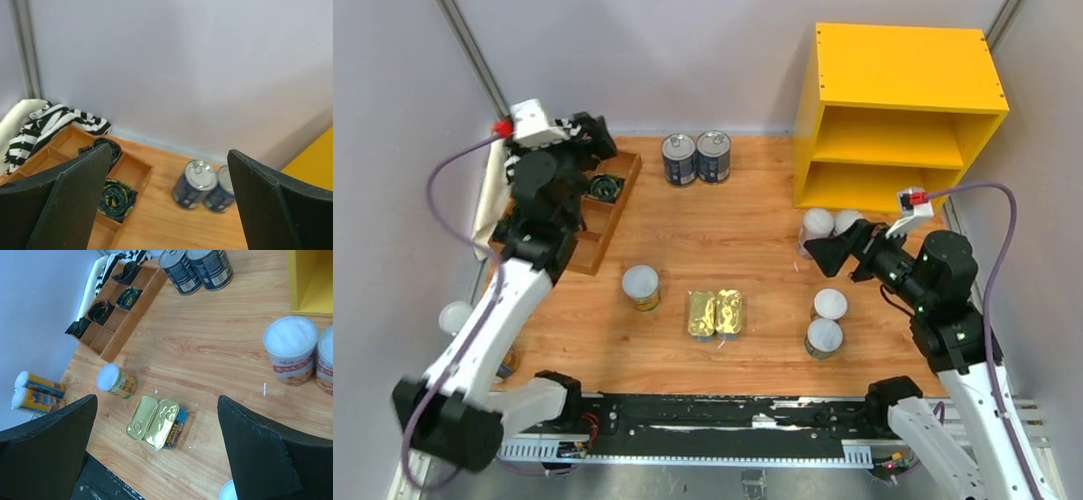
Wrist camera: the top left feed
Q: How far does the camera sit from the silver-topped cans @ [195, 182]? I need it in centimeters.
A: 47.0cm
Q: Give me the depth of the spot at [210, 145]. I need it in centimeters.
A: 67.4cm
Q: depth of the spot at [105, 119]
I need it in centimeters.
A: 63.6cm
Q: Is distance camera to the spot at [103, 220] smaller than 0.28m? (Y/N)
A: N
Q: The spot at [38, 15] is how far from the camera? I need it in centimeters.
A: 46.1cm
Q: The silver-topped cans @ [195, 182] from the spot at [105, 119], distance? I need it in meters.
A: 0.345m
